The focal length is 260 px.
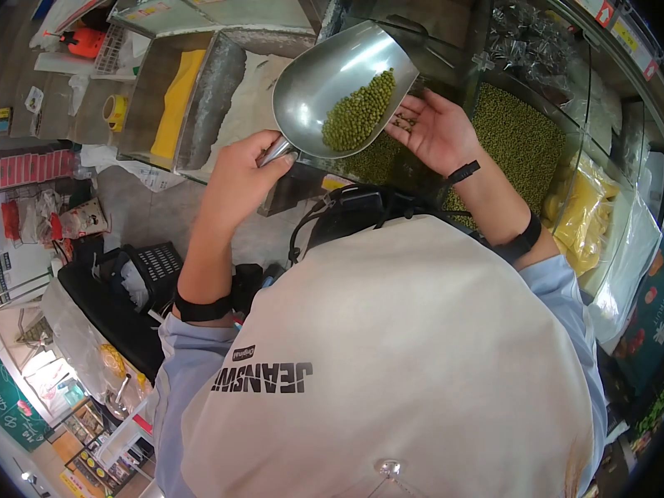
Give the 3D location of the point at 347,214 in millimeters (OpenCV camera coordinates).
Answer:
(20, -44, 328)

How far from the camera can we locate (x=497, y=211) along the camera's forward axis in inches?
9.10

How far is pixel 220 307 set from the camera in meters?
0.27

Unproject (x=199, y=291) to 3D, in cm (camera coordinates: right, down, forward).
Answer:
(-13.8, 4.6, 24.2)

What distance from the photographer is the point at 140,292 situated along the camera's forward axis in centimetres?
130.1

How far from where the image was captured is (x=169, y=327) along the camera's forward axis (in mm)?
258

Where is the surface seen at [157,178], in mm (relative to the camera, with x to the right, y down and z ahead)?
(-1014, -404, 1202)

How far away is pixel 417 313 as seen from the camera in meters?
0.15

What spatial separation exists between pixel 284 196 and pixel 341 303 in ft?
1.52

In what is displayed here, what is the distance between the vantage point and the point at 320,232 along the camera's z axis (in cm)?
34.7

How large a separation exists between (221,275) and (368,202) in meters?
0.19

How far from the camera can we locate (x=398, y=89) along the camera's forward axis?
23.4 centimetres

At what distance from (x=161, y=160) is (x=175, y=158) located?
280 millimetres

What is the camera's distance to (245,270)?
0.32 m

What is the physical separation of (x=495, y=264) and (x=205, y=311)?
0.948ft

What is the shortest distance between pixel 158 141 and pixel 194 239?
0.76 meters

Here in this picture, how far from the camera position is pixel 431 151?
25.8 cm
